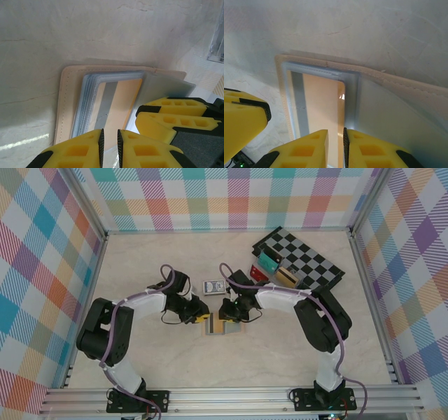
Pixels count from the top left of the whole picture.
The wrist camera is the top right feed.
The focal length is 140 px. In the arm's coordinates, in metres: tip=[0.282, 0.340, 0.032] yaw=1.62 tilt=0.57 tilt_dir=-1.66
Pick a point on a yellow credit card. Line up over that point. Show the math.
Yellow credit card: pixel (322, 105)
Spot straight below the gripper: (346, 125)
Offset right in the image ≈ -0.020 m
Offset up in the image ≈ 0.012 m
Image right, in the arm's axes = (cos(yaw), sin(yaw)) = (cos(1.62), sin(1.62)) = (-0.049, 0.999)
Image up, in the arm's axes = (-sin(yaw), cos(yaw)) = (-0.999, -0.049)
Move = offset right × image right + offset up × image up = -0.020 × (-0.049, 0.999) + 0.012 × (-0.999, -0.049) = (-0.011, -0.021) m
Target = tip + move = (0.282, 0.340) + (-0.011, -0.021) = (0.271, 0.319) m
Length of the move = √((-0.011)² + (-0.021)²) = 0.024 m
Already lined up (within 0.02 m)? 0.024 ≥ 0.02, so no
